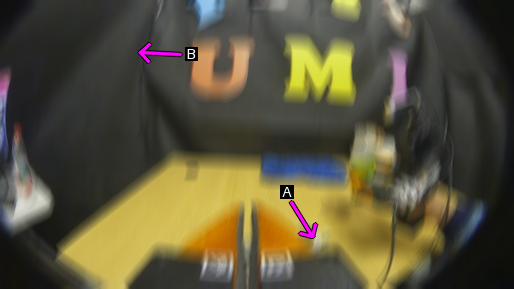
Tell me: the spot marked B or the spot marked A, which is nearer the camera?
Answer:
Between the spot marked B and the spot marked A, the one that comes first in depth is the spot marked A.
